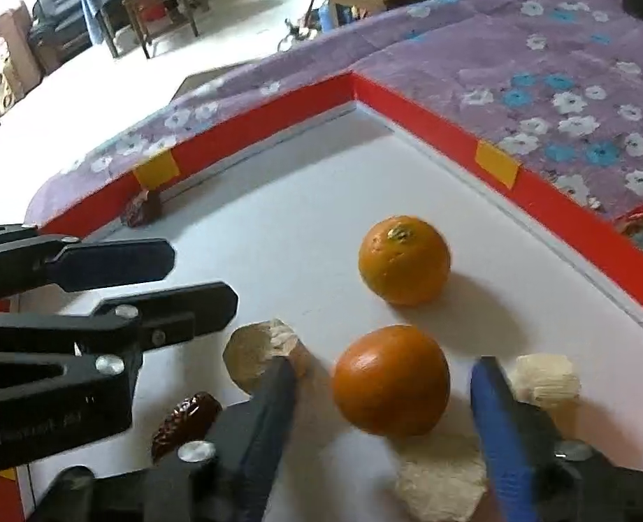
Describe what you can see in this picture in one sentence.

Black gripper fingers reach over a white surface with a red border, where two oranges, some pale chunky pieces and dark wrinkled dried fruits lie, with a purple flowered cloth around it.

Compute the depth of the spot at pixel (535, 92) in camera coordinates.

~9.7 in.

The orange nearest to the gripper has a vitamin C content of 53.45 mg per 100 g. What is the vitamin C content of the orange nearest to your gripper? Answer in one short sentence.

Its vitamin C content is 53.45 mg per 100 g.

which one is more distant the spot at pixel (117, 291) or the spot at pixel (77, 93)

The spot at pixel (77, 93).

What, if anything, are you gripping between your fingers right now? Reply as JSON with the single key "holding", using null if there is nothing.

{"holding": null}

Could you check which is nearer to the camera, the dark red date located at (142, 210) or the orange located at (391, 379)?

The orange.

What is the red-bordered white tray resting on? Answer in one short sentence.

It is resting on a purple cloth with a flower pattern.

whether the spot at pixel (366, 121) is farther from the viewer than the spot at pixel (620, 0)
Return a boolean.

False

